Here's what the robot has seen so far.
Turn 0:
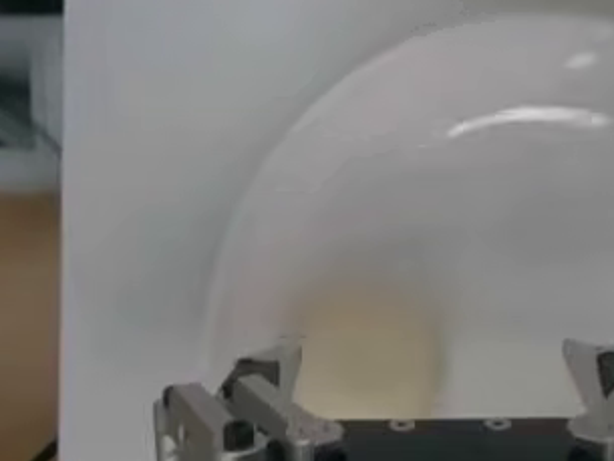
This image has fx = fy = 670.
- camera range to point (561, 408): 31.7 cm.
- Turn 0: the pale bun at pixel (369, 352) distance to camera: 32.9 cm.
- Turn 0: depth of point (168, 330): 34.2 cm.
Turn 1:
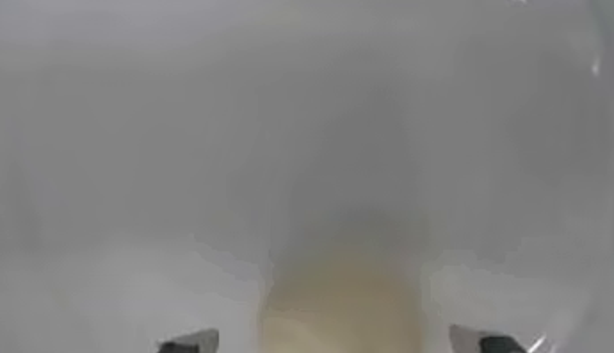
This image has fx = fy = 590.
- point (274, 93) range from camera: 28.5 cm.
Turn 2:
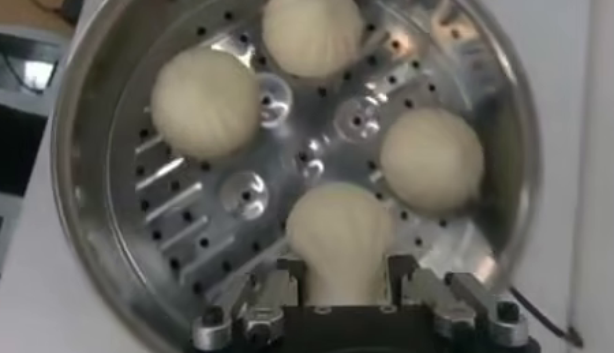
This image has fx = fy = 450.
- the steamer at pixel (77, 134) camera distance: 27.4 cm.
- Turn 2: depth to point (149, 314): 27.1 cm.
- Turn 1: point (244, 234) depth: 28.4 cm.
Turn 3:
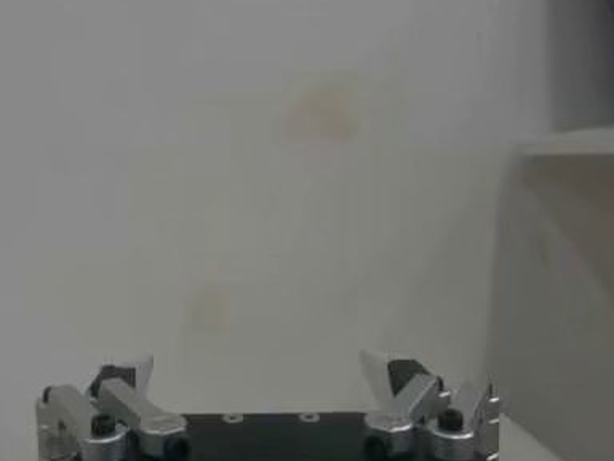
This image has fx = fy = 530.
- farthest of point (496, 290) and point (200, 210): Point (496, 290).
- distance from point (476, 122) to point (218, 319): 33.6 cm.
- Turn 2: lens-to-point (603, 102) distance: 52.7 cm.
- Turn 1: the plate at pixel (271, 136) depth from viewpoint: 28.5 cm.
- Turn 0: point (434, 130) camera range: 31.6 cm.
